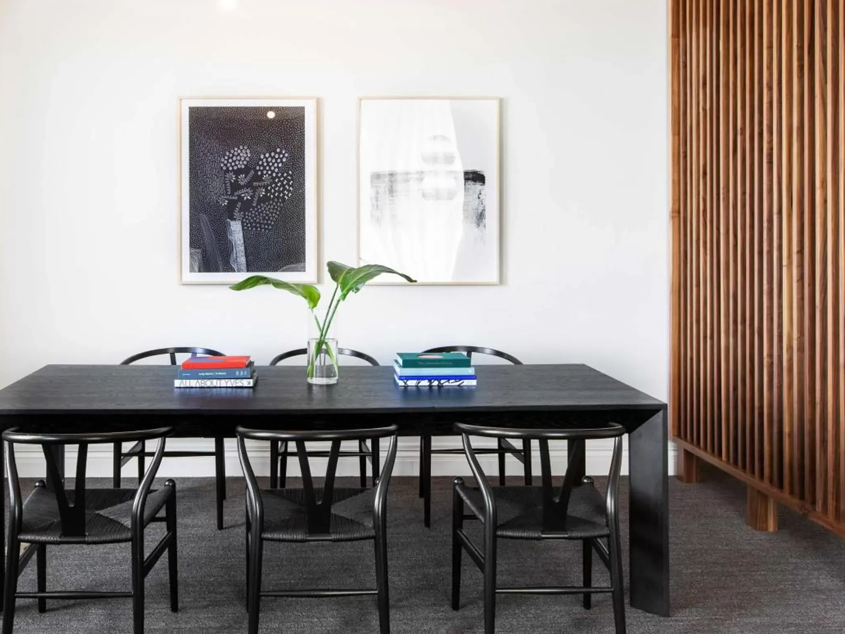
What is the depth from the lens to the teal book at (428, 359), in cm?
290.8
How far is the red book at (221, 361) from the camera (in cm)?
294.1
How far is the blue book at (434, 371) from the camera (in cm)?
286.5
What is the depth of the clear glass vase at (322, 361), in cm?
294.7
